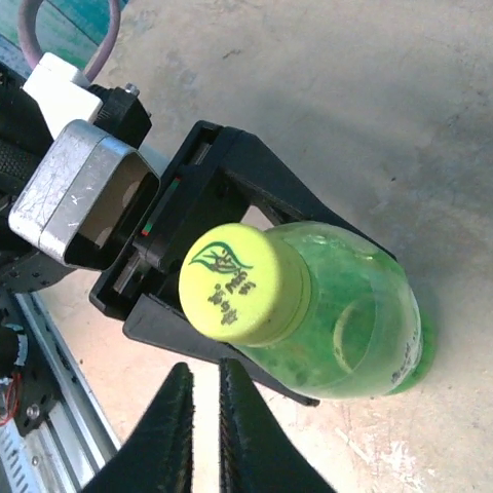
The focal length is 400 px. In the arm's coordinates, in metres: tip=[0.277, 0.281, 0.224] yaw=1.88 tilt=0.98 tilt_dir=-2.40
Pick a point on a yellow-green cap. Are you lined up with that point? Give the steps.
Yellow-green cap: at (244, 281)
Where the gripper would land if lowered vertically: (279, 385)
Offset right in the picture ≈ 0.013 m, after correcting for the viewing angle (in raw pixels, the point is left of the landing spot)
Offset up in the picture ≈ 0.022 m
Picture right, in the arm's axes = (cos(yaw), sin(yaw)) = (cos(1.88), sin(1.88)) = (-0.304, 0.953)
Picture up, in the arm's axes = (-sin(yaw), cos(yaw)) = (-0.953, -0.304)
Move = offset right × picture right + offset up × picture up = 0.013 × (-0.304, 0.953) + 0.022 × (-0.953, -0.304) = (-0.025, 0.006) m
Goal = tip + move = (0.277, 0.281) + (-0.025, 0.006) = (0.252, 0.287) m
Length of the move = √((-0.025)² + 0.006²) = 0.026 m
Lined up (within 0.02 m)? 0.026 ≥ 0.02, so no
